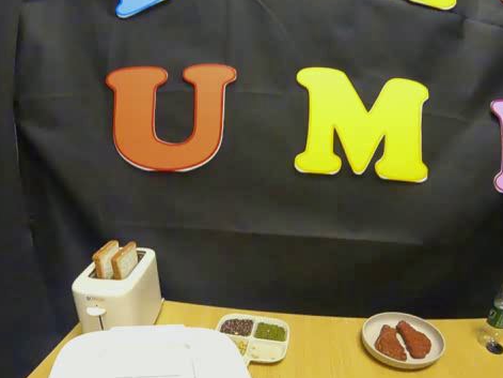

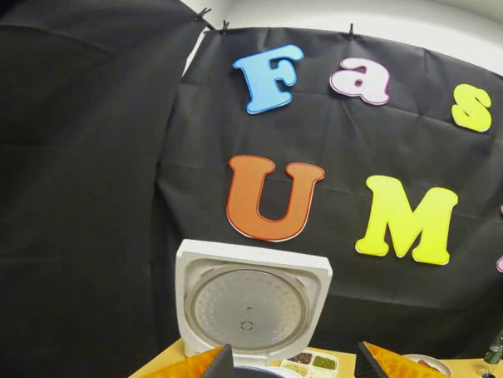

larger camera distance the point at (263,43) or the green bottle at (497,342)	the point at (263,43)
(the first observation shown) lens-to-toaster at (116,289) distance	502 millimetres
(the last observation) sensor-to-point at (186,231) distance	844 millimetres
